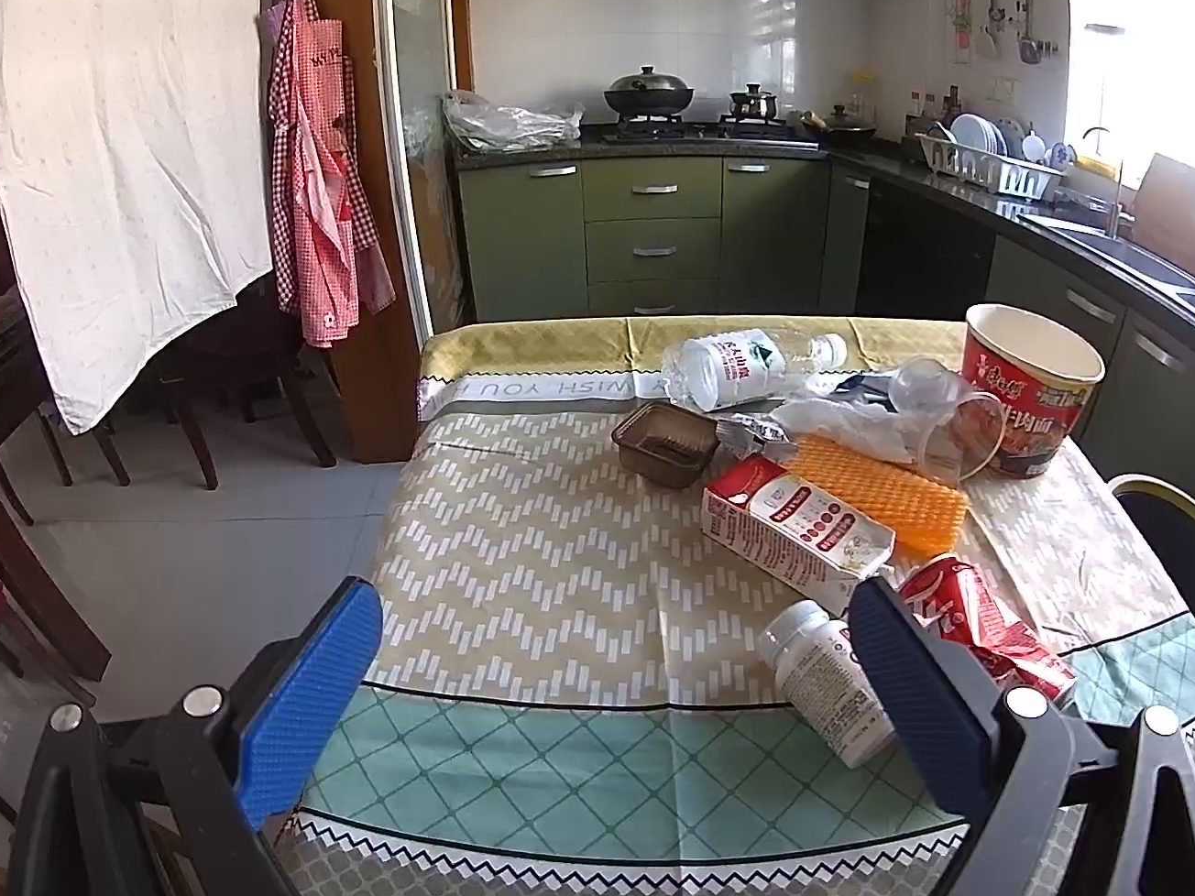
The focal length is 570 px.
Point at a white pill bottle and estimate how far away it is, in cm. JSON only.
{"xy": [821, 680], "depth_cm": 22.5}
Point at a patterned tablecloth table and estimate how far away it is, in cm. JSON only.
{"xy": [528, 606], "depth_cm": 31.6}
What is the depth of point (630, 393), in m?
0.51
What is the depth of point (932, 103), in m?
1.62
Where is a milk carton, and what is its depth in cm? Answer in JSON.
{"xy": [794, 529], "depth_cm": 31.3}
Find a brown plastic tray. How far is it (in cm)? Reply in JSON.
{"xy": [665, 446], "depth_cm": 40.3}
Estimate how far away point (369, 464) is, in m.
1.59
